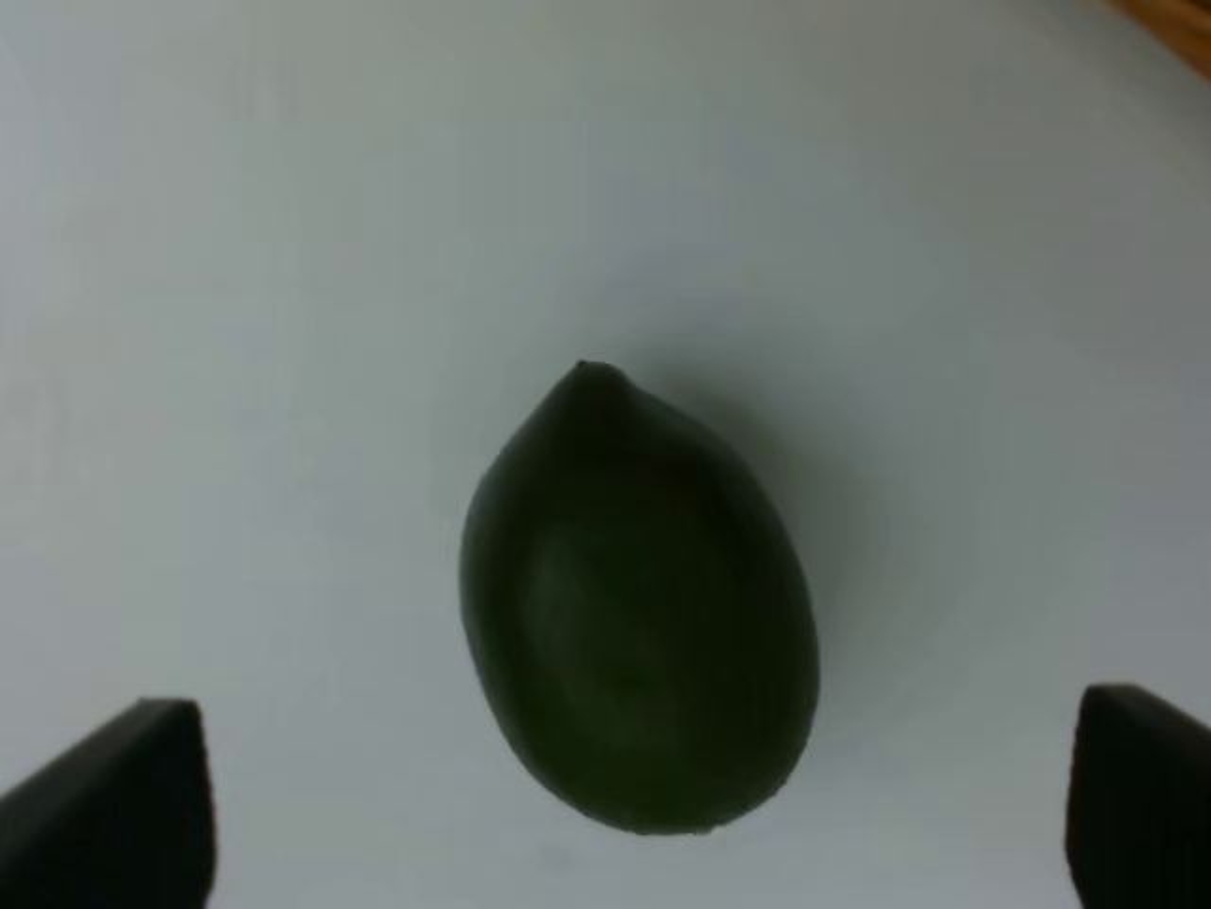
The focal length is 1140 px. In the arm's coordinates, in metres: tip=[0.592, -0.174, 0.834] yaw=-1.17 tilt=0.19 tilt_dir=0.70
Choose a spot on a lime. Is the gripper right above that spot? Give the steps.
Lime: pixel (638, 606)
Where the gripper would land: (651, 590)
Error right in the image ≈ -0.002 m
Error up in the image ≈ -0.002 m
Image right, in the arm's axes = (cos(yaw), sin(yaw)) = (cos(-1.17), sin(-1.17)) = (0.390, -0.921)
Image up, in the arm's axes = (-sin(yaw), cos(yaw)) = (0.921, 0.390)
Move = error right × image right + error up × image up = -0.002 × (0.390, -0.921) + (-0.002) × (0.921, 0.390) = (-0.003, 0.001) m
Goal = tip + move = (0.592, -0.174) + (-0.003, 0.001) = (0.589, -0.173) m
Length of the move = √((-0.003)² + 0.001²) = 0.003 m
Lined up (within 0.02 m)? 0.003 < 0.02, so yes
